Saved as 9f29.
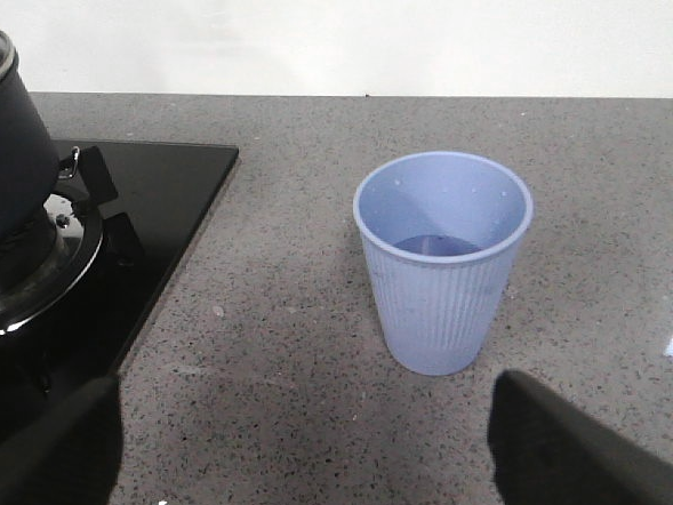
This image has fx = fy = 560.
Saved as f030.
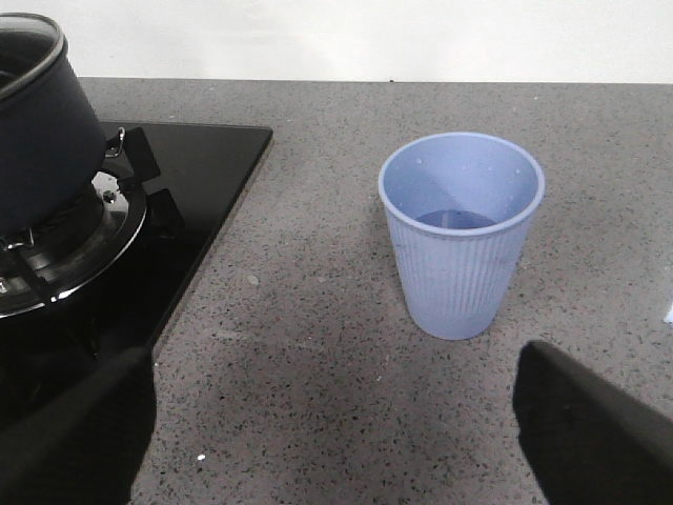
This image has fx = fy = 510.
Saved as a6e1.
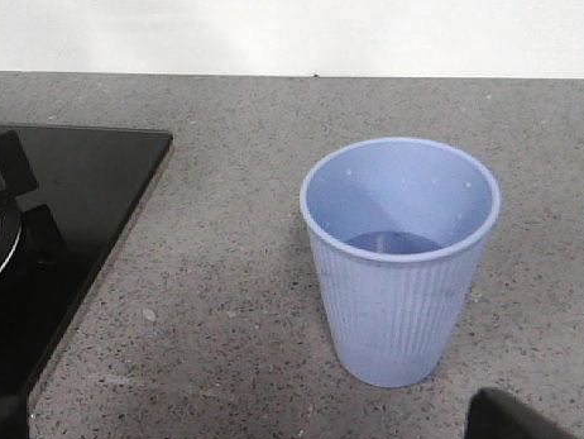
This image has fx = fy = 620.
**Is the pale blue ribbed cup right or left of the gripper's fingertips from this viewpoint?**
right

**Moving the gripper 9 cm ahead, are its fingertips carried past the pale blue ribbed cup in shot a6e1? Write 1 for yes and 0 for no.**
0

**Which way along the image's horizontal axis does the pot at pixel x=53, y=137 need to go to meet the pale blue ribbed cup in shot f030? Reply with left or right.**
right

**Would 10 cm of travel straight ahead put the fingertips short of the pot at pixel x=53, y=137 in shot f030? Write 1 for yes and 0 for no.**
1

